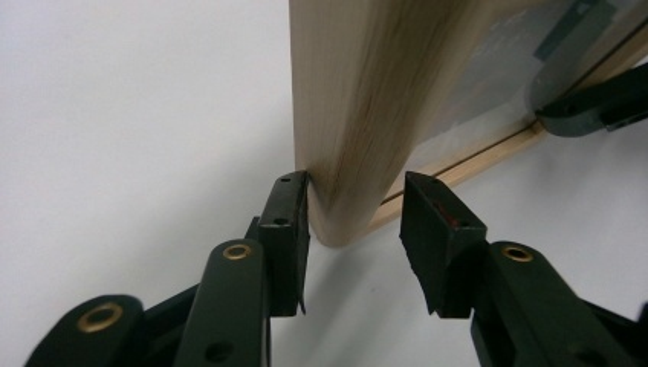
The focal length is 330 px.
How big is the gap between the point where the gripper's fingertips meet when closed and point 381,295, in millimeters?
43

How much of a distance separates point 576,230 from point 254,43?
0.185 meters

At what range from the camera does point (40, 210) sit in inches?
5.32

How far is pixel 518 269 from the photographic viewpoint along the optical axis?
61mm

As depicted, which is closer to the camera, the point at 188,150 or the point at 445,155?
the point at 445,155

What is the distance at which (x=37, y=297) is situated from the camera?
0.399 ft

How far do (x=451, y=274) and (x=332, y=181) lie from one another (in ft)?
0.113

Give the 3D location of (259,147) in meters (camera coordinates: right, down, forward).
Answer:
(-0.030, -0.017, 0.155)

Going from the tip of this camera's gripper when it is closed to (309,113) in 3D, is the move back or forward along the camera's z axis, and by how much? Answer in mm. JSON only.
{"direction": "back", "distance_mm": 33}

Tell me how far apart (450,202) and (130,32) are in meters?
0.189

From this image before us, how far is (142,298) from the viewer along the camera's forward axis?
0.124 meters

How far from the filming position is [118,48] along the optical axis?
0.174 meters

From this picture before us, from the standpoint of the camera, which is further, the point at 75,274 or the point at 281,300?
the point at 75,274

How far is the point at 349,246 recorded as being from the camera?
0.138 m

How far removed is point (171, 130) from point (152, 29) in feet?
0.227

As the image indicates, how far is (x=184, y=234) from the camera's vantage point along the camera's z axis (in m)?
0.136

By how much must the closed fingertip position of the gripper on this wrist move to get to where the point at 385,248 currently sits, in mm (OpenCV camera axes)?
(16, 20, 26)

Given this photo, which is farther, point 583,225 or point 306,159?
point 583,225

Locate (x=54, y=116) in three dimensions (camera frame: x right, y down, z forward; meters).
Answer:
(-0.126, -0.031, 0.154)

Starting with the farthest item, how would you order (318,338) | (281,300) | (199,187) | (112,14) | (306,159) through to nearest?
(112,14), (199,187), (318,338), (306,159), (281,300)

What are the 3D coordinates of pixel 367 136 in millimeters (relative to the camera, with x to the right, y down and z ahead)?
(8, -9, 64)

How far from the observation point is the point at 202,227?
137 millimetres

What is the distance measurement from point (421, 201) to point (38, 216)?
15.0 centimetres

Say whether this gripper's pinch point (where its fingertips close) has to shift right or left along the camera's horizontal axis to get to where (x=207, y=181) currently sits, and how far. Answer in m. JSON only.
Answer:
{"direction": "left", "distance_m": 0.061}

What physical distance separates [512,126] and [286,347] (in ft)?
0.429

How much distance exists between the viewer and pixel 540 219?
15.1cm

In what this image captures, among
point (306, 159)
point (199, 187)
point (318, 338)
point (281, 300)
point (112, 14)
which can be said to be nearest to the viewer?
point (281, 300)
